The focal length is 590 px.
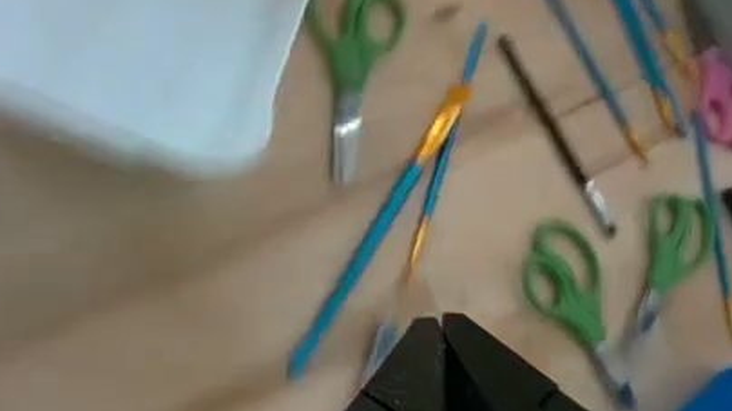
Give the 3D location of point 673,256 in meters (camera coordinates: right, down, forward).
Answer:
(0.205, 0.034, 0.384)

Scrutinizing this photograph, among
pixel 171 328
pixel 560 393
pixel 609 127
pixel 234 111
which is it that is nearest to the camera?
pixel 560 393

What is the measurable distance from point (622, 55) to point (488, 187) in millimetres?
147

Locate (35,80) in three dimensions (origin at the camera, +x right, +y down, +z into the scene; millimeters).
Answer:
(-145, -55, 264)

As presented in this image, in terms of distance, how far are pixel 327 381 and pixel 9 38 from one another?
0.21 m

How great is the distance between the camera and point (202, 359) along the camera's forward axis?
0.897 ft

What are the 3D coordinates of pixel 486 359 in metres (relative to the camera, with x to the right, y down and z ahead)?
(0.017, 0.022, 0.083)

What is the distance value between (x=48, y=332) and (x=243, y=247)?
0.301 feet

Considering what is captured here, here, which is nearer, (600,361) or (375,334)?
(375,334)

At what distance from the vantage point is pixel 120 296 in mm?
265

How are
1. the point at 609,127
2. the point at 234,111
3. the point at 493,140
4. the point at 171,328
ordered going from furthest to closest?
the point at 609,127 → the point at 493,140 → the point at 234,111 → the point at 171,328

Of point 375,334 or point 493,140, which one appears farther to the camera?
point 493,140

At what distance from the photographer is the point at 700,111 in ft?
1.37

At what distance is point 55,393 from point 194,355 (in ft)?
0.19

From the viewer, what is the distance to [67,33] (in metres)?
0.27

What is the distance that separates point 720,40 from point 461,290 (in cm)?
28.9

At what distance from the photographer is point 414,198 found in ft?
1.07

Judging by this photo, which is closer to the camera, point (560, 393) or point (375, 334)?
point (560, 393)

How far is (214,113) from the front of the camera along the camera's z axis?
29.0 centimetres

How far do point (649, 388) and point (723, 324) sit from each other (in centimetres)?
8.3

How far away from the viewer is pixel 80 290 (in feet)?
0.85

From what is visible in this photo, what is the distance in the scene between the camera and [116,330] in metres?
0.26

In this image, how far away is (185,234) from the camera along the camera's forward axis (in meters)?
0.28
